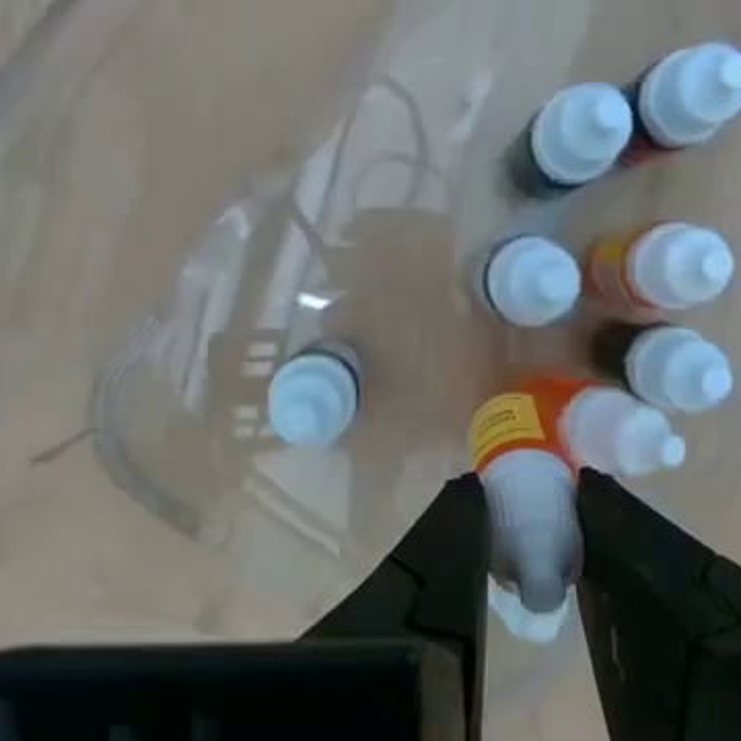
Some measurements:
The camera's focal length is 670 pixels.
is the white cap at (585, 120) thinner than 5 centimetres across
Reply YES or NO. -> YES.
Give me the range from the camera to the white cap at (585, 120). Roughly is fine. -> The camera is 12 centimetres from the white cap at (585, 120).
